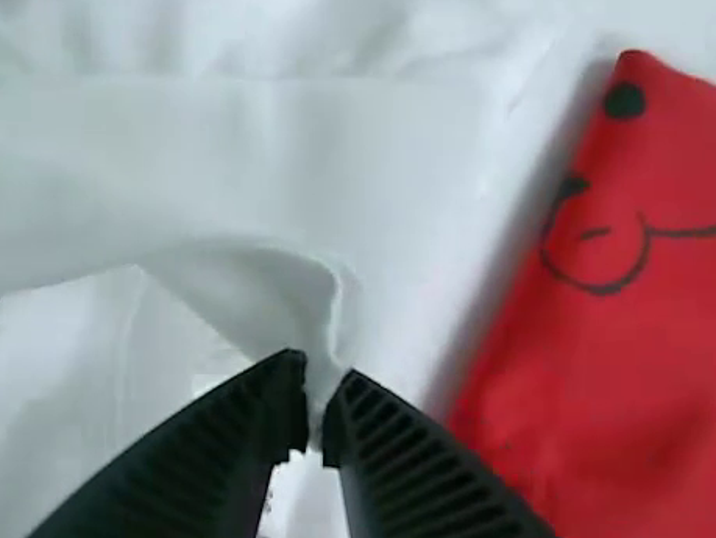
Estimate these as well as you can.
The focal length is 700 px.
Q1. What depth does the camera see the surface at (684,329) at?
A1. 169 mm.

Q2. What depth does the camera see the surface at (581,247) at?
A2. 166 mm.

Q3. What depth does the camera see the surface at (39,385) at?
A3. 173 mm.

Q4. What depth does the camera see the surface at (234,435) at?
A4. 110 mm.

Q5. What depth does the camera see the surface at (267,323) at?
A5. 159 mm.

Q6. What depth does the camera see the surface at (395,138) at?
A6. 168 mm.

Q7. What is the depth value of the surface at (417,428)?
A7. 112 mm.

